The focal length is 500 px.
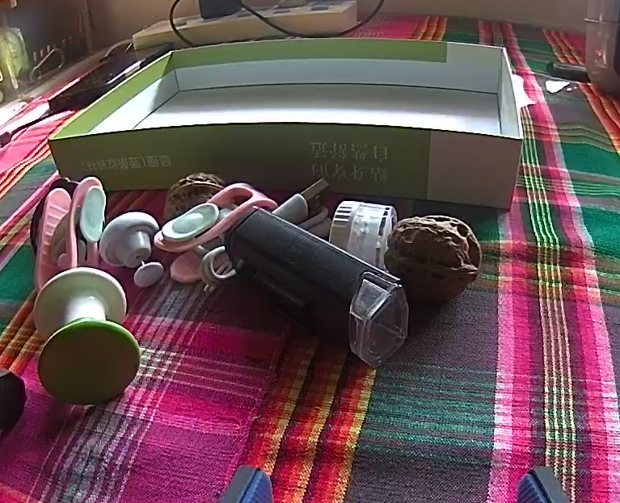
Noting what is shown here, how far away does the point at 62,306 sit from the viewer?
147 millimetres

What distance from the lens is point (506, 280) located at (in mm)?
171

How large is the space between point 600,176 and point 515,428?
16.9 centimetres

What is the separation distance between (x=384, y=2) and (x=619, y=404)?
57.5 cm

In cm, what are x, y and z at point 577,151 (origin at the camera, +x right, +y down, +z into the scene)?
(14.8, -6.4, 25.1)

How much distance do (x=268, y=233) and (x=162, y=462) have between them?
0.078m

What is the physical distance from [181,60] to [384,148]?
0.751 feet

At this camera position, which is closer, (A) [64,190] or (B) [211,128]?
(A) [64,190]

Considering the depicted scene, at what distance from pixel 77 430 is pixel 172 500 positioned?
4.6cm

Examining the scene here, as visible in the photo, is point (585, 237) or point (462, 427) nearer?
point (462, 427)

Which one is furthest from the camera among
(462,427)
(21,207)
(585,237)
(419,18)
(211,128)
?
(419,18)

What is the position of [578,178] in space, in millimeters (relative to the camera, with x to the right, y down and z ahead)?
(134, -43, 227)

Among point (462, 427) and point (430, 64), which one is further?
point (430, 64)

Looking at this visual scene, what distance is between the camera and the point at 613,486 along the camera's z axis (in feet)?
0.341

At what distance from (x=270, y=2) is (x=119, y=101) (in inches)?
14.96

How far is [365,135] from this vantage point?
20.2 centimetres

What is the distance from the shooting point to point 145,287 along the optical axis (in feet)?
0.624

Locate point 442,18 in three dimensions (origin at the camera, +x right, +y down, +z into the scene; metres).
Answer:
(0.146, -0.291, 0.546)

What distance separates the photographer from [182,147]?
0.756 ft

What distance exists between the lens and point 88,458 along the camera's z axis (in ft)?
0.434

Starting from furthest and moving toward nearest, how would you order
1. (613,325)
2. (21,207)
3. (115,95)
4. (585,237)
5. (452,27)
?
(452,27)
(115,95)
(21,207)
(585,237)
(613,325)

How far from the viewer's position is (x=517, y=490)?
101 mm

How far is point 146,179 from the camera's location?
25.0 cm
